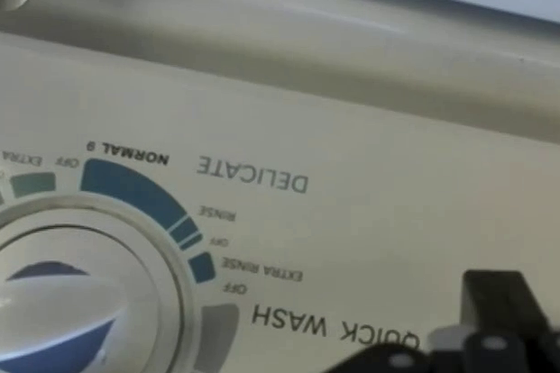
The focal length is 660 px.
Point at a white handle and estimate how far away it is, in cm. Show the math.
Position in the image: (13, 323)
Edge pixels: (8, 281), (30, 354)
Size in pixels = √((30 − 8)² + (354 − 281)²) = 76 px
True size ≈ 1.8 cm
Depth = focal length × true size ÷ size in pixels = 660 × 1.8 ÷ 76 = 15.6 cm
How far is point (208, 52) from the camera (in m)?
0.223
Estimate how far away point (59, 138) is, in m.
0.190
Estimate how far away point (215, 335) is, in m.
0.182
